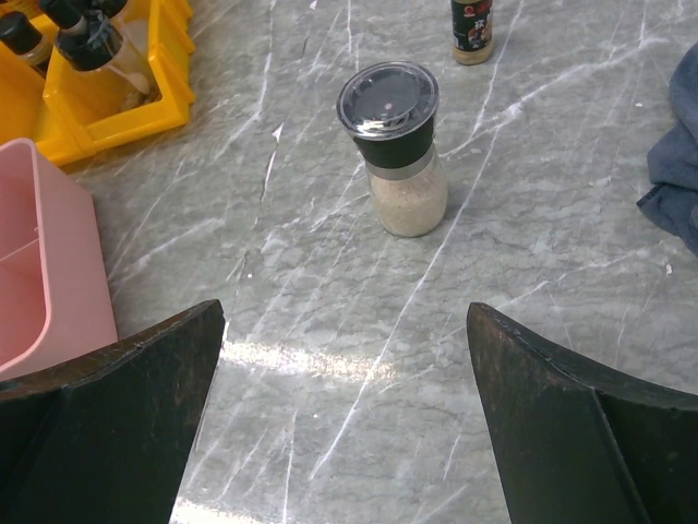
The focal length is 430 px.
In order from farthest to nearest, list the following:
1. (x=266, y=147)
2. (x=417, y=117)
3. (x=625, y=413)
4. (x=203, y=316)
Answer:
(x=266, y=147) → (x=417, y=117) → (x=203, y=316) → (x=625, y=413)

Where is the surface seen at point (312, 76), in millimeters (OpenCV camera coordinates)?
(-49, -201, 470)

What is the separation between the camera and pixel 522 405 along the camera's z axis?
98 mm

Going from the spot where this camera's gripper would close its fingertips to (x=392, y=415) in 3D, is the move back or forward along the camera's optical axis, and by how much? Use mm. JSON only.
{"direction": "forward", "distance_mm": 159}

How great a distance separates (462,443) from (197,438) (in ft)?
0.664

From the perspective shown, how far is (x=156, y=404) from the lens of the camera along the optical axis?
0.339ft

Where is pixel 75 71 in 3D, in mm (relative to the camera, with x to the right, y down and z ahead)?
(-284, -189, 427)

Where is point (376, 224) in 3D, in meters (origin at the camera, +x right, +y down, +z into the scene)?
(0.017, -0.031, 0.376)

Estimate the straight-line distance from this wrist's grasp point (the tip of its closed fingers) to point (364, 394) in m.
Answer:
0.189

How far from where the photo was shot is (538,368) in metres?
0.089

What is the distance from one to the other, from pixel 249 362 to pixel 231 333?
0.105ft

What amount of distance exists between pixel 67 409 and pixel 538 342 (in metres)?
0.098

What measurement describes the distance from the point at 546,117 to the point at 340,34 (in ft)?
0.832

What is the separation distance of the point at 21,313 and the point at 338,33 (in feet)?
1.397

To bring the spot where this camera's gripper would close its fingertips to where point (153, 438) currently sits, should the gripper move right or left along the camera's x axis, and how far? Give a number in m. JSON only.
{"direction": "left", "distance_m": 0.043}

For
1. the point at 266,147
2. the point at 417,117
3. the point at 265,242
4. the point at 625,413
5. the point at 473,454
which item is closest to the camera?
the point at 625,413

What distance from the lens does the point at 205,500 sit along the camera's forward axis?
12.38 inches

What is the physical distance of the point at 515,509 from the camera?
0.339 feet

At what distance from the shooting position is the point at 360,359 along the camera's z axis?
1.083 ft

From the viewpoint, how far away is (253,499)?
307 mm

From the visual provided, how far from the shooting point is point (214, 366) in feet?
0.469

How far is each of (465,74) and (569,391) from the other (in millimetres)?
408

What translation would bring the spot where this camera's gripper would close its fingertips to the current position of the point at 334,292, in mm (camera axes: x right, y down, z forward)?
(-14, 8, 210)

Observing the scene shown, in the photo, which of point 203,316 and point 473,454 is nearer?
point 203,316

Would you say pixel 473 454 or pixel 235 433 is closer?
pixel 473 454

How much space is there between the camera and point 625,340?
29.3 centimetres

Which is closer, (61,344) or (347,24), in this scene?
(61,344)
